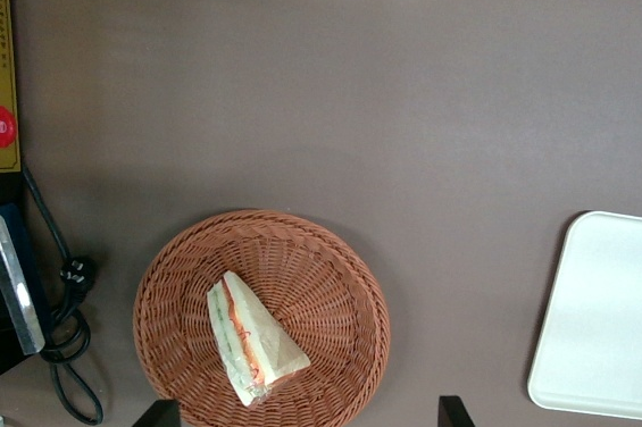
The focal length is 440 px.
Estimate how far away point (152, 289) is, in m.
0.49
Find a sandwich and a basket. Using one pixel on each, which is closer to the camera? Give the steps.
Sandwich: at (252, 337), depth ≈ 46.3 cm
Basket: at (341, 274), depth ≈ 53.0 cm
Compare the depths: 46.3 < 53.0
Closer to the camera: sandwich
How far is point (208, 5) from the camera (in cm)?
46.9
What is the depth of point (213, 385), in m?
0.56
